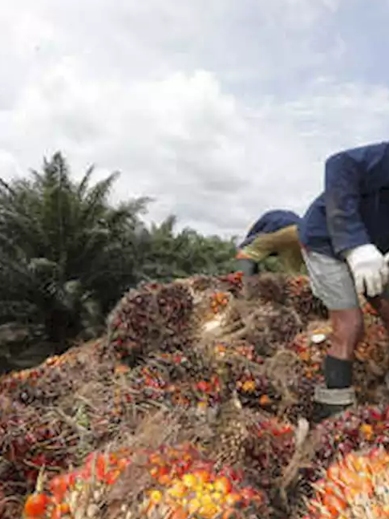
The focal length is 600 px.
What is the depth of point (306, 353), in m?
3.834
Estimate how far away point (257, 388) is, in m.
3.205
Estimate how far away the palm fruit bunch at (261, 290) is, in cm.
475.4
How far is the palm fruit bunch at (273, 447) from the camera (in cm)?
214.1
